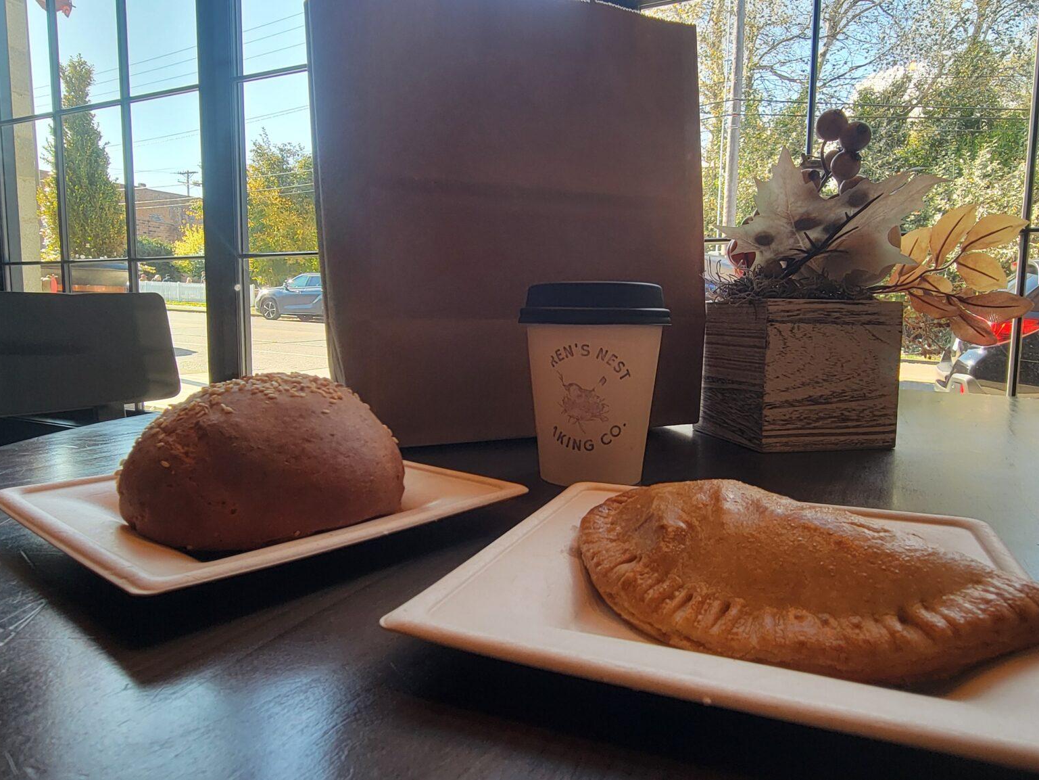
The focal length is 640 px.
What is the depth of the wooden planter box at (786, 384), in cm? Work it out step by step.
Edge pixels: (702, 375), (899, 375)
Real span ≈ 21.2 cm
Span in the image = 899 - 702 = 197 px
Distance from the camera = focal length * real span / span in the image = 640 * 21.2 / 197 = 68.9 cm
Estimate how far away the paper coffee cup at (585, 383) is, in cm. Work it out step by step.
Edge pixels: (594, 281), (594, 482)
Real span ≈ 16.4 cm
Span in the image = 482 - 281 = 201 px
Distance from the camera = focal length * real span / span in the image = 640 * 16.4 / 201 = 52.2 cm
